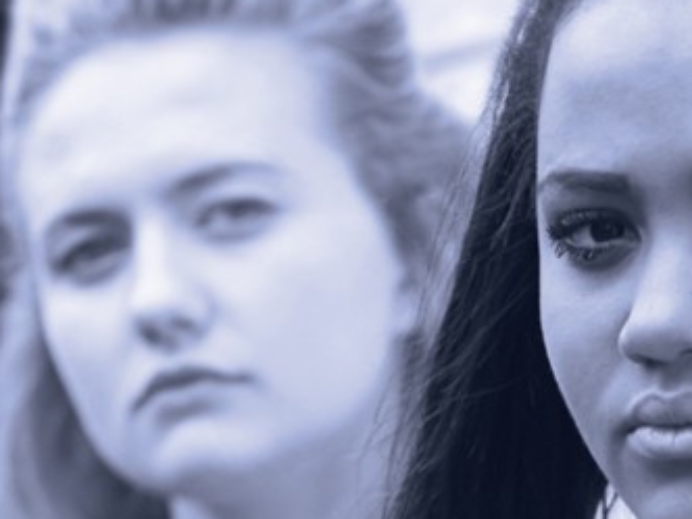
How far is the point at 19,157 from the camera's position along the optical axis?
494cm

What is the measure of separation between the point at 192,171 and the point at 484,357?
1.06 meters

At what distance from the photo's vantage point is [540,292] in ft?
11.0

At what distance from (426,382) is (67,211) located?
3.63 ft

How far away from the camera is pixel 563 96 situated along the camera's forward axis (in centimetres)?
319

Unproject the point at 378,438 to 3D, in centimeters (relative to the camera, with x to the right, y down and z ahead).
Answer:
(3, 15, 455)

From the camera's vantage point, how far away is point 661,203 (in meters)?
3.05

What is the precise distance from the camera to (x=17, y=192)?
4.99m

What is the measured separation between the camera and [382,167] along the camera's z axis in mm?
4746

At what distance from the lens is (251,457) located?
4541mm

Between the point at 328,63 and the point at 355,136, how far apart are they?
0.07 metres

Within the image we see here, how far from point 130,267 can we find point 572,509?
3.41 ft

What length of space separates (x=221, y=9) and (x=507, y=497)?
119cm

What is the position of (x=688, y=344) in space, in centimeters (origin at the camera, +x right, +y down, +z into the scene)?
(19, 5, 299)

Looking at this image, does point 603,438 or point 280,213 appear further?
point 280,213

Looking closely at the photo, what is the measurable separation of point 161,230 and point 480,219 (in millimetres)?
1083

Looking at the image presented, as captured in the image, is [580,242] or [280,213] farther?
[280,213]

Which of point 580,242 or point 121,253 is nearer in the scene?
point 580,242

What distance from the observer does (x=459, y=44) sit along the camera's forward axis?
5.67 meters

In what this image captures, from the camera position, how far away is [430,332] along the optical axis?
156 inches

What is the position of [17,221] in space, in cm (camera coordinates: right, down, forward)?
(-30, -3, 504)
